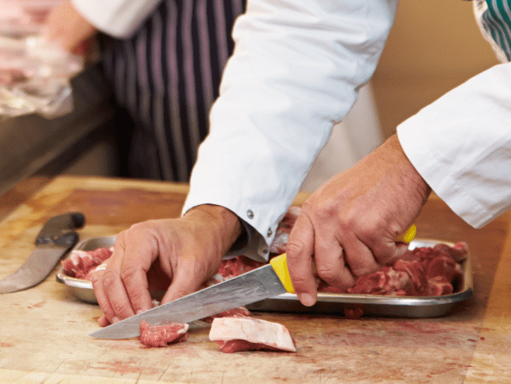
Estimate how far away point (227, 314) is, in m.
1.85
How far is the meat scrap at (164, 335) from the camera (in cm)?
180.4
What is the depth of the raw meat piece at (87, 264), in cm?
194.3
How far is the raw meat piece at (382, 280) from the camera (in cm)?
190.1
